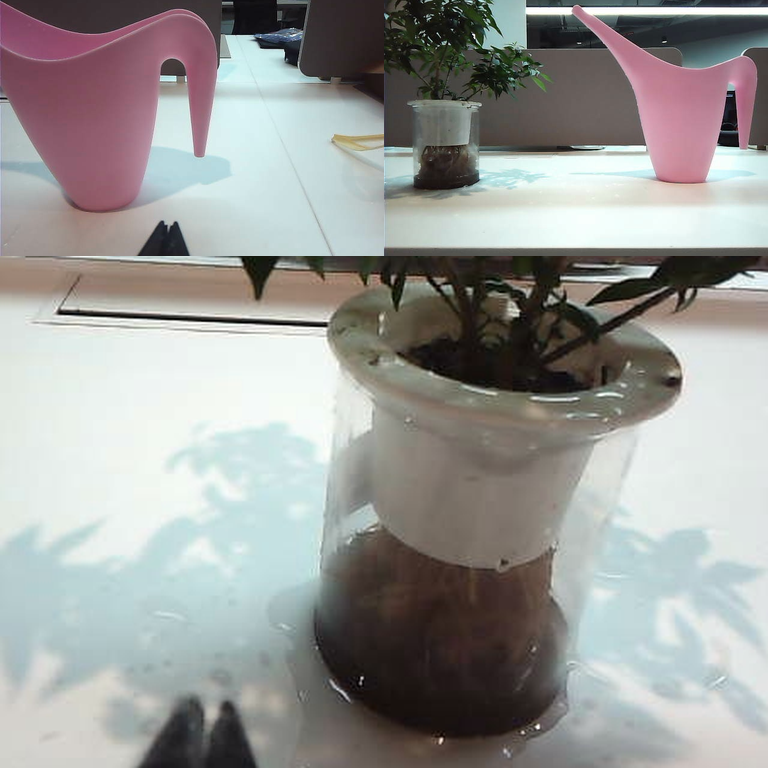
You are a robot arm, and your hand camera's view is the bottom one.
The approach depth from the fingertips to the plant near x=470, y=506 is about 13.3 cm.
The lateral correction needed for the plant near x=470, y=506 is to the right.
